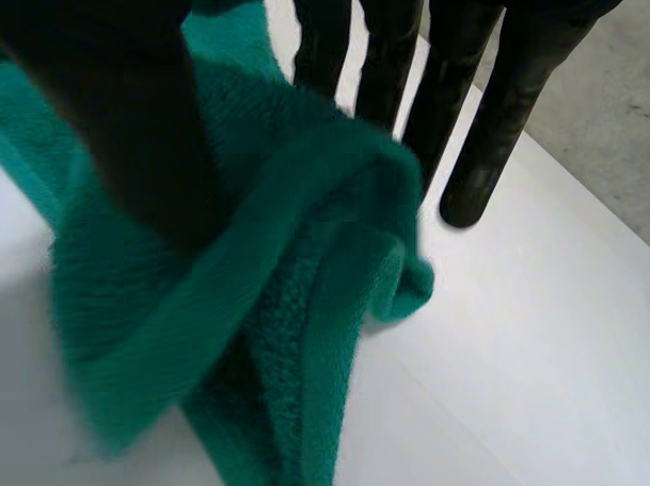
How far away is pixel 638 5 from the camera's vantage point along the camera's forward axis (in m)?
0.491

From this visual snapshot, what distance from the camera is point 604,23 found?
513 mm

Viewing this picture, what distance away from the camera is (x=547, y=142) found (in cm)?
59.4

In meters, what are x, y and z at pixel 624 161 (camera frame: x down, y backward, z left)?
(-0.110, -0.558, -0.403)

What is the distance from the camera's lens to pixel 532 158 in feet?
1.729

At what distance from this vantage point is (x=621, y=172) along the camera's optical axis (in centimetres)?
56.4

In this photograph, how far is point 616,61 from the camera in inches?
20.54

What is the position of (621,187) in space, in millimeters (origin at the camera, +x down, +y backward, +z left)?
(-77, -571, -408)

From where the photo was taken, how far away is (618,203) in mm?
579

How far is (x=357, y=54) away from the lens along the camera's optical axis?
0.393 m

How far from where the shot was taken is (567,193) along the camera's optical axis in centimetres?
51.2

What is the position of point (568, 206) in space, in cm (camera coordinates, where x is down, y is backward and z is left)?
(-4.2, -47.5, -27.7)
